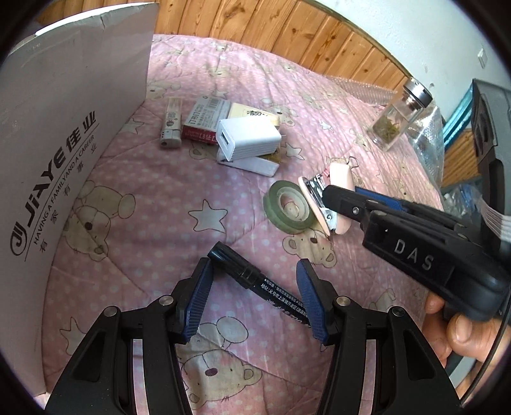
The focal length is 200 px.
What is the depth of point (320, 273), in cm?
14.9
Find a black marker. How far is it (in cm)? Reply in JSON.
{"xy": [226, 258], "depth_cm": 11.8}
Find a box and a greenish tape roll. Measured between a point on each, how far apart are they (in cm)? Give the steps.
Box: at (267, 164), depth ≈ 16.7 cm
Greenish tape roll: at (290, 223), depth ≈ 15.4 cm
Difference across the image ≈ 5.3 cm
Depth difference = 16.7 - 15.4 = 1.3 cm
Distance = sqrt(difference across the image^2 + depth difference^2) = sqrt(5.3^2 + 1.3^2) = 5.5 cm
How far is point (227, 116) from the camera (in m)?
0.180
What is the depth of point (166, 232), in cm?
12.3
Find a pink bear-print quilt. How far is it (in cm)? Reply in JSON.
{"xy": [151, 209], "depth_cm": 12.7}
